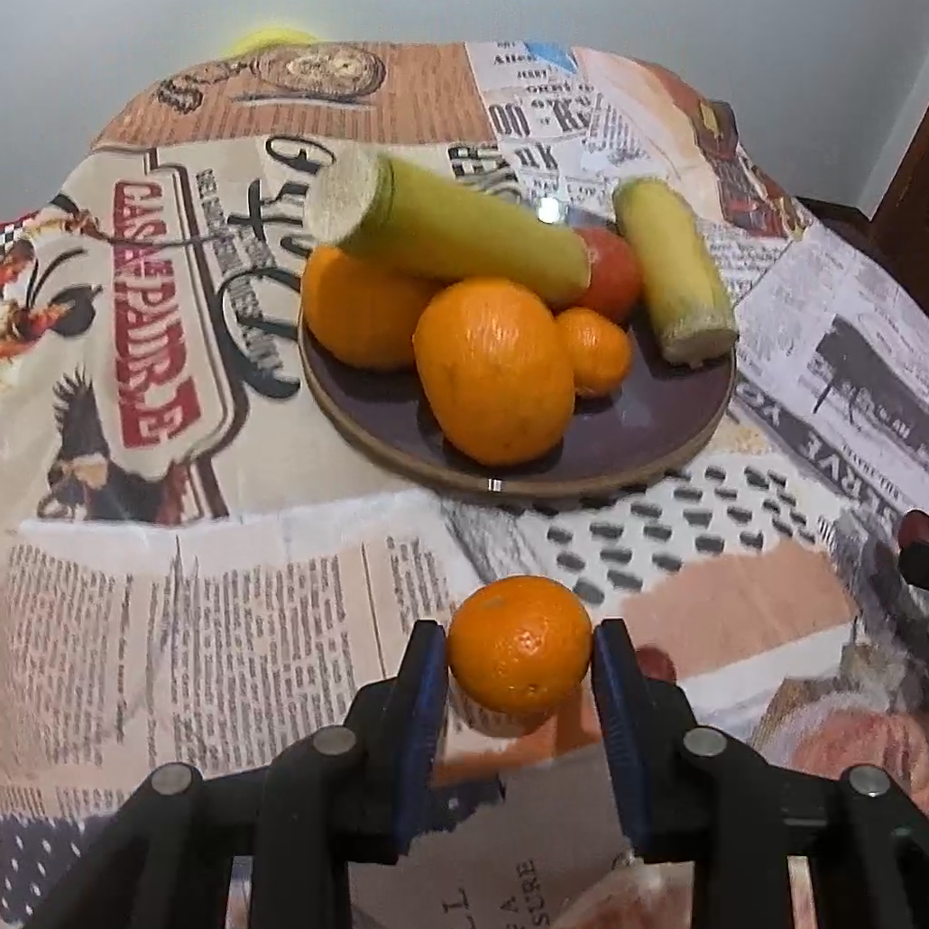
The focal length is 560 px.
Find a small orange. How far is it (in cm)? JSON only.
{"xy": [519, 640], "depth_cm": 11.6}
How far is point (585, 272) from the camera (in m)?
0.213
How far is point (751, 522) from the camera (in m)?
0.205
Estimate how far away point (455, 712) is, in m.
0.152
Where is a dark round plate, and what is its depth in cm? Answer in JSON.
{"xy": [664, 412], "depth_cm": 22.4}
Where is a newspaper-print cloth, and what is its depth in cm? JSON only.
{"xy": [107, 543], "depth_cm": 15.9}
